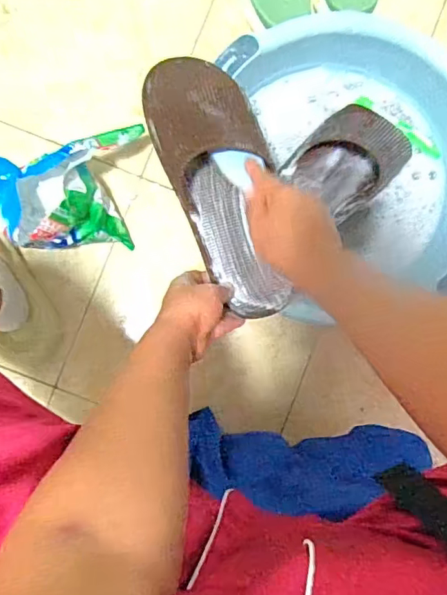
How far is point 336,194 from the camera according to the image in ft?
2.092

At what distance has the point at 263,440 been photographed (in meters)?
0.621

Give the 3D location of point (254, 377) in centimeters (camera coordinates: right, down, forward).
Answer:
(4.4, 11.4, 72.2)

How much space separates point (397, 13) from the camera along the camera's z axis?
75.6 cm

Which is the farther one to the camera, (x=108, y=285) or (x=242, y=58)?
(x=108, y=285)

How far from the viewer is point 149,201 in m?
0.707

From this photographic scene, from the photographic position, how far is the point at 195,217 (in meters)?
0.544

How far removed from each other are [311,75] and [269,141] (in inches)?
3.81

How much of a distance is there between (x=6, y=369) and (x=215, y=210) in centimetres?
35.1

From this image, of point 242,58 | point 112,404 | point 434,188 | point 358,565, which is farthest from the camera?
point 434,188

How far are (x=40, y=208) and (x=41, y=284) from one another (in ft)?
0.330

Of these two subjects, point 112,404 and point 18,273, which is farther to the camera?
point 18,273

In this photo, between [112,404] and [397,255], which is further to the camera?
[397,255]

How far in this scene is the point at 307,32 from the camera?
644 millimetres

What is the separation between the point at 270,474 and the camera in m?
0.525

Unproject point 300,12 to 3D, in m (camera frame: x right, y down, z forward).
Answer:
(0.106, -0.392, 0.695)

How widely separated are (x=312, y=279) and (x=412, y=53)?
390 millimetres

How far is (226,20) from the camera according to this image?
0.707m

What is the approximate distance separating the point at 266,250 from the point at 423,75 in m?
0.370

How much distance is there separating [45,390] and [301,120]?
0.496m

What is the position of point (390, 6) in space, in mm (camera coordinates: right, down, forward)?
(250, -437, 757)

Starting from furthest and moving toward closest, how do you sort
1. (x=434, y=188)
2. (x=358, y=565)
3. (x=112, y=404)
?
(x=434, y=188) > (x=112, y=404) > (x=358, y=565)

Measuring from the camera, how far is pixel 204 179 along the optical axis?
538 mm
